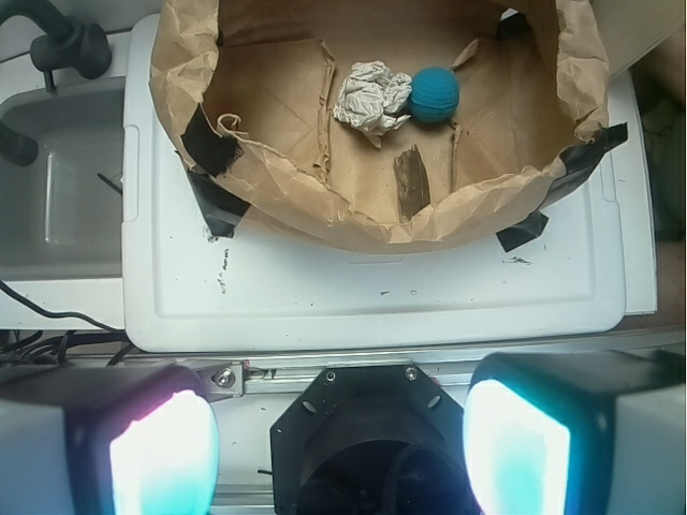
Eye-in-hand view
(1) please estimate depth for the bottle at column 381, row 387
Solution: There isn't a bottle in this view.
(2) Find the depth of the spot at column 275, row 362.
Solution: ~0.277 m
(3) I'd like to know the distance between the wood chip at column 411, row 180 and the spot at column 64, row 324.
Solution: ~0.312 m
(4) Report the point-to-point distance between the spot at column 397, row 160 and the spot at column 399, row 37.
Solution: ~0.109 m
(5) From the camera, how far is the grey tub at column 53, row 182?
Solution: ~0.345 m
